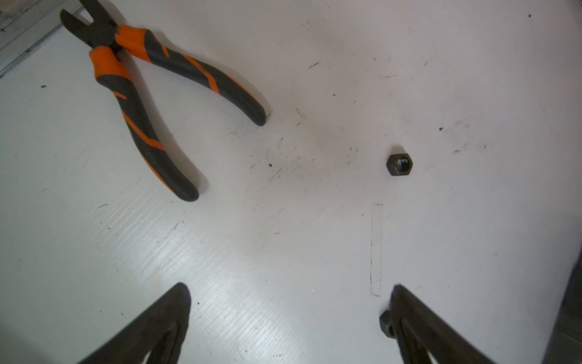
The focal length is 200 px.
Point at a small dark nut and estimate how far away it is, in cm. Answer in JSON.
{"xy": [399, 164], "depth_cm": 20.3}
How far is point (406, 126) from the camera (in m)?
0.214
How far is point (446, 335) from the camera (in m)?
0.065
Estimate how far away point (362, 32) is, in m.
0.202
